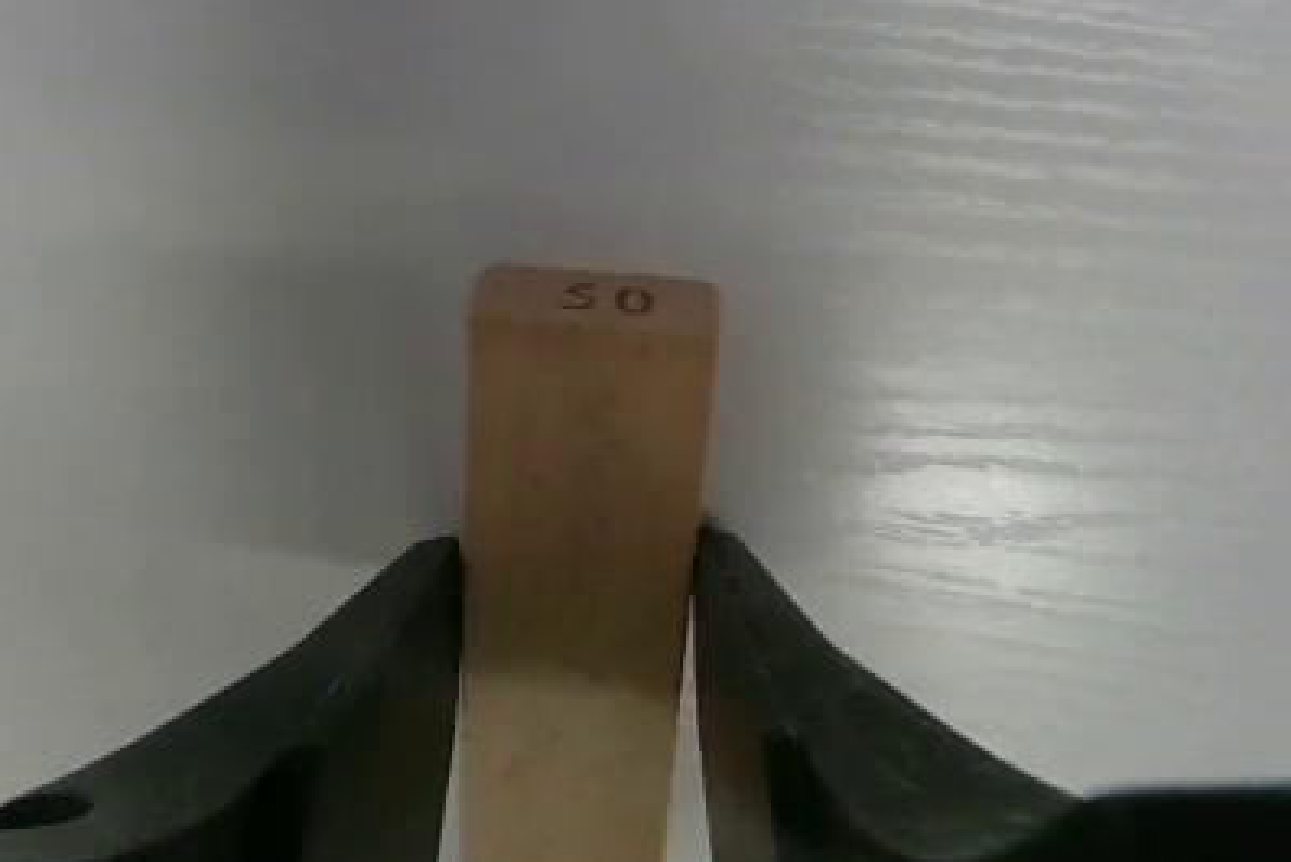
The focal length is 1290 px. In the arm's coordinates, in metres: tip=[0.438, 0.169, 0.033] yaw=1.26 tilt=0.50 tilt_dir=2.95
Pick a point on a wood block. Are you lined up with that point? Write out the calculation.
Wood block: pixel (590, 362)
Where the gripper would land: (576, 562)
Error right in the image ~ 0.004 m
Error up in the image ~ 0.031 m
Image right, in the arm's axes = (cos(yaw), sin(yaw)) = (cos(1.26), sin(1.26)) = (0.306, 0.952)
Image up, in the arm's axes = (-sin(yaw), cos(yaw)) = (-0.952, 0.306)
Move = error right * image right + error up * image up = 0.004 * (0.306, 0.952) + 0.031 * (-0.952, 0.306) = (-0.028, 0.013) m
Target = tip + move = (0.438, 0.169) + (-0.028, 0.013) = (0.410, 0.182) m
Length of the move = sqrt((-0.028)**2 + 0.013**2) = 0.031 m
Lined up (within 0.02 m)? 0.031 >= 0.02, so no
